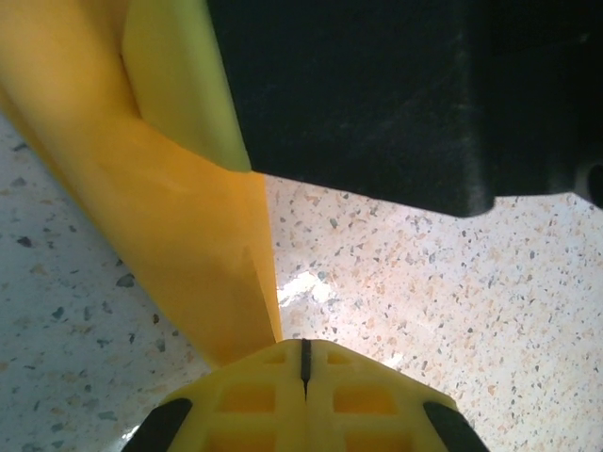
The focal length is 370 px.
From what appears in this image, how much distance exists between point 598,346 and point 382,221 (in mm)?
175

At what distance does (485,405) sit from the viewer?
0.157 metres

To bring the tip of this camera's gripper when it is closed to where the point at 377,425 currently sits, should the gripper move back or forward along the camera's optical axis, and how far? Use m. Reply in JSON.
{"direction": "back", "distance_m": 0.037}

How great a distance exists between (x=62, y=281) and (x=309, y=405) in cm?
5.8

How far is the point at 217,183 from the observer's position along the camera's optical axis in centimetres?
8.9

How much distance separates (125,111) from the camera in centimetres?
7.7

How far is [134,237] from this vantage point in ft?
0.268

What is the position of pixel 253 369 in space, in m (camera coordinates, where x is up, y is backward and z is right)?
(-0.029, -0.073, -0.010)

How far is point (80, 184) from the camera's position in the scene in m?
0.075

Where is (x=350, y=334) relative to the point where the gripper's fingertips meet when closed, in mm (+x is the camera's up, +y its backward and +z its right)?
(-1, -24, 15)

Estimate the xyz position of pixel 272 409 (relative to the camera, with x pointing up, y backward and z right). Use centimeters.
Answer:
(-3.5, -7.0, -0.6)

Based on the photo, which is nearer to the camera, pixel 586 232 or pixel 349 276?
pixel 349 276

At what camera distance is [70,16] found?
0.069 meters

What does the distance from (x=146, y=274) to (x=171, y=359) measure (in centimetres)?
2.3

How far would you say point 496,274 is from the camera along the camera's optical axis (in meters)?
0.149

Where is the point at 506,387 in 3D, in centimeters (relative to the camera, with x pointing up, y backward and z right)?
(-7.3, -16.3, 9.2)

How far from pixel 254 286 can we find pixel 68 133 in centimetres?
5.5

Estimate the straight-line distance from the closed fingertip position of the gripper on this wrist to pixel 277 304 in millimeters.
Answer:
18

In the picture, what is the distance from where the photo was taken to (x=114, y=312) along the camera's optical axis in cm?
8.4

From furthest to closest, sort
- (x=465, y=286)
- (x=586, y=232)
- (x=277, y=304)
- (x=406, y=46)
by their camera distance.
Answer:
(x=586, y=232) → (x=465, y=286) → (x=277, y=304) → (x=406, y=46)

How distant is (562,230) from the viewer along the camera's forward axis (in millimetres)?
169

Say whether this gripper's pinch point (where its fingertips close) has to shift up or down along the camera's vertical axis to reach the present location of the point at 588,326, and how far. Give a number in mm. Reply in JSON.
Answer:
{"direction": "down", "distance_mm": 19}

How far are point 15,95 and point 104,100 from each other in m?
0.015

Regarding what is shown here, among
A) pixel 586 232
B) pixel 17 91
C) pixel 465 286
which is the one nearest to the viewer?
pixel 17 91

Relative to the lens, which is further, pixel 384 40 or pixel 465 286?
pixel 465 286

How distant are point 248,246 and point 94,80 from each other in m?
0.050

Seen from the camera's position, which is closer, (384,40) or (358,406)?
(384,40)
